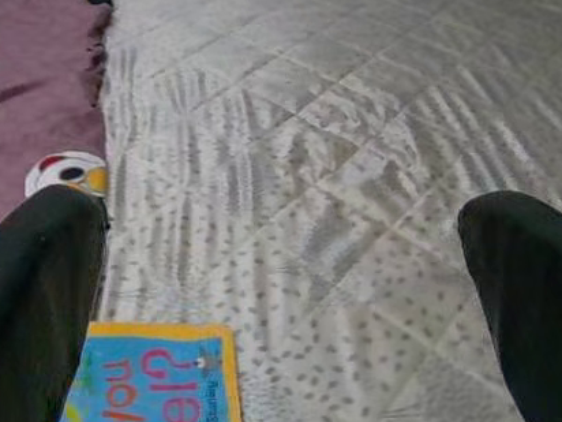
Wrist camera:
The z-distance from the camera to point (197, 105) is 67.7 cm.
The z-distance from the camera to point (321, 362) is 45.8 cm.
From the viewpoint of this photo, point (218, 284) is 50.0 cm away.
Between point (424, 384) and point (176, 63), the one lying at greater depth is point (176, 63).
Measured from the camera, point (375, 108) is 70.5 cm away.
The camera sees point (328, 67) at a depth of 76.1 cm.
The distance of point (197, 105) from point (218, 284) is about 26.8 cm.
